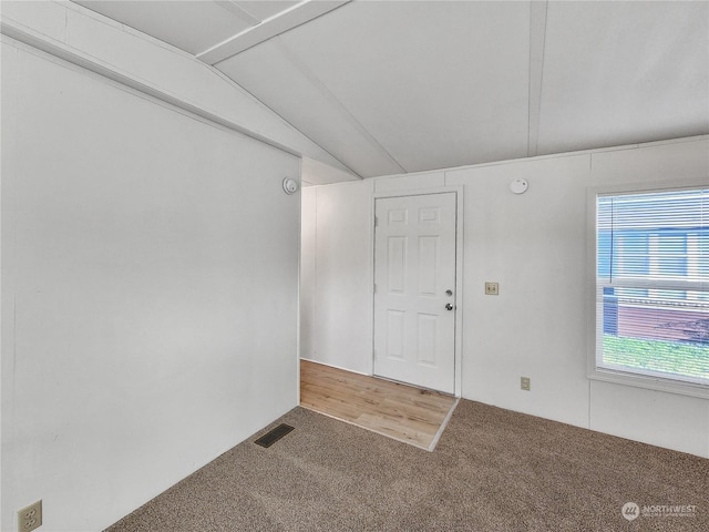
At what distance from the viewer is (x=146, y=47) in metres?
1.50

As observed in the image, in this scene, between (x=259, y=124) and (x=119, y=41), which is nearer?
(x=119, y=41)

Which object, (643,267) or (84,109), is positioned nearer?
(84,109)

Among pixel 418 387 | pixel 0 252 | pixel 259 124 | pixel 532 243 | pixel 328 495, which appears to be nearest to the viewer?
pixel 0 252

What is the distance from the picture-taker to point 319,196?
3.59 metres

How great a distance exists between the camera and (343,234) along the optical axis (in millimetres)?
3420

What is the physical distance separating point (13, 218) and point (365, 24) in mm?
1686

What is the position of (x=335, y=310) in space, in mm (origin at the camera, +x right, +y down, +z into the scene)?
(-225, 522, 3516)

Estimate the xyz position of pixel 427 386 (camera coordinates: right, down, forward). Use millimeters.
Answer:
(718, 1190, 2994)

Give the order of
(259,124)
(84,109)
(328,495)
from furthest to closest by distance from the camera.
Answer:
(259,124) → (328,495) → (84,109)

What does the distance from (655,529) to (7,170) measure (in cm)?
327

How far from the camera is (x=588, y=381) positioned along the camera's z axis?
90.8 inches

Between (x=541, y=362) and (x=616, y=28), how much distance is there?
2206mm

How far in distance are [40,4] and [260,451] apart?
2.50 m

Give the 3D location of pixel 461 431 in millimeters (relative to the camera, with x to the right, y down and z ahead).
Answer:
(806, 1249, 2281)

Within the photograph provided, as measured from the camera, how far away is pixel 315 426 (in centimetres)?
234

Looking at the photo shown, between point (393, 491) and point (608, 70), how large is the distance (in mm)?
2480

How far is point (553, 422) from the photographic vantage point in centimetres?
240

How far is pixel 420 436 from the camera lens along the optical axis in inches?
87.7

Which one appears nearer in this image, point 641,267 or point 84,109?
point 84,109

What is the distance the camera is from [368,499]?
1646 millimetres

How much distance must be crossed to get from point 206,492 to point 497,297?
8.23 feet

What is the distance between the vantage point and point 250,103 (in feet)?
6.61
